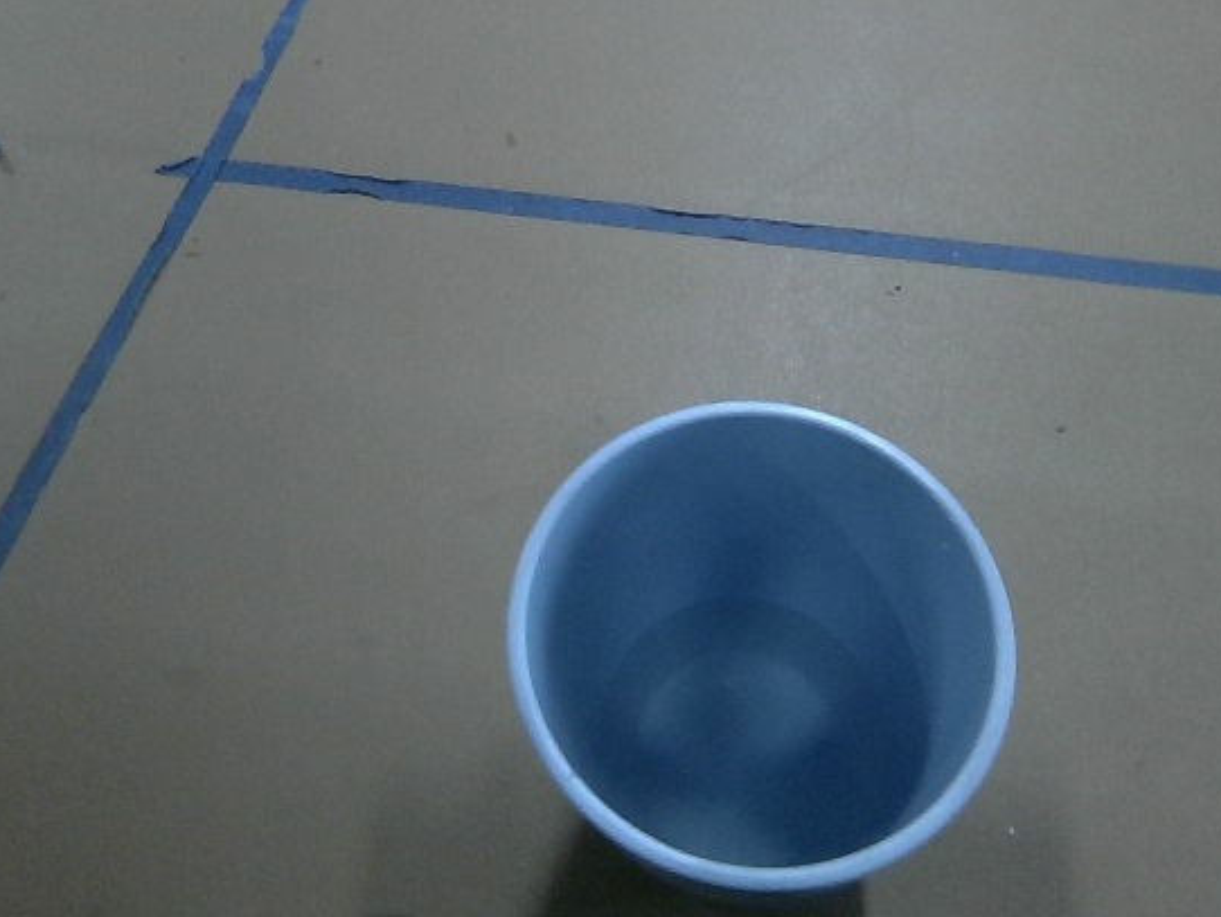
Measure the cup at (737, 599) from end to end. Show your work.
Real span ≈ 7.7 cm
Endpoints: (649, 421), (873, 871)
Span in the image = √((873 − 649)² + (871 − 421)²) = 503 px
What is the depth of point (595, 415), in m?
0.305
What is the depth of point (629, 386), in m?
0.310
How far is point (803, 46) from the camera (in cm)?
38.7
